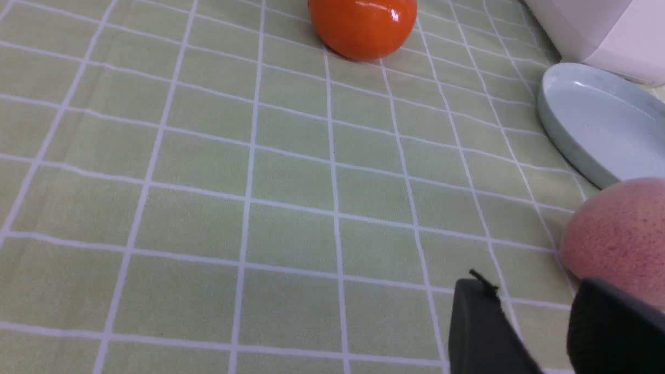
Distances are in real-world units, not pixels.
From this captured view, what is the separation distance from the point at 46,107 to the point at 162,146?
0.145 ft

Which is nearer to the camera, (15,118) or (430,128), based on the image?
(15,118)

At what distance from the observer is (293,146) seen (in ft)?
0.707

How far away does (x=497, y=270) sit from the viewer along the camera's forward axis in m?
0.206

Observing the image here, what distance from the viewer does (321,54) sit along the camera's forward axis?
270 millimetres

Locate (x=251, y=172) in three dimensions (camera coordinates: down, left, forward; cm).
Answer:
(-0.6, 3.3, 19.8)

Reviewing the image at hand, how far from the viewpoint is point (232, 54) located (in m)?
0.245

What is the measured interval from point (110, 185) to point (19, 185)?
0.088 ft

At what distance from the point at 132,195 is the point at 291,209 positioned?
5.7cm

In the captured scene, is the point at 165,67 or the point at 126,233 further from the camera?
the point at 165,67

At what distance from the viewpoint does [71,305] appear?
0.472ft

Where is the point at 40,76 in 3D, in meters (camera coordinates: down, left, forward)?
(-0.044, 0.115, 0.197)

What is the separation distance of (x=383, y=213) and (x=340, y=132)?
48mm

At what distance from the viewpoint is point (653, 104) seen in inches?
13.05

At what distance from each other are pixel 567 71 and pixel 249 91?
217 millimetres

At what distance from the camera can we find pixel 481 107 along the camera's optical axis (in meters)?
0.287

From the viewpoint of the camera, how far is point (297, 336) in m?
0.159

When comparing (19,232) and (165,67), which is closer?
(19,232)

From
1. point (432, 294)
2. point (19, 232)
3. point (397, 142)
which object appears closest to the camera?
point (19, 232)

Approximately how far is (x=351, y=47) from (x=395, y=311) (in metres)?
0.145

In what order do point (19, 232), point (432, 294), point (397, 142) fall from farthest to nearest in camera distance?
point (397, 142) > point (432, 294) > point (19, 232)

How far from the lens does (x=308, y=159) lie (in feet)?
0.700

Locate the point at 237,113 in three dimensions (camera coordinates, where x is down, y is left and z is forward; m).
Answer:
(-0.033, 0.042, 0.218)
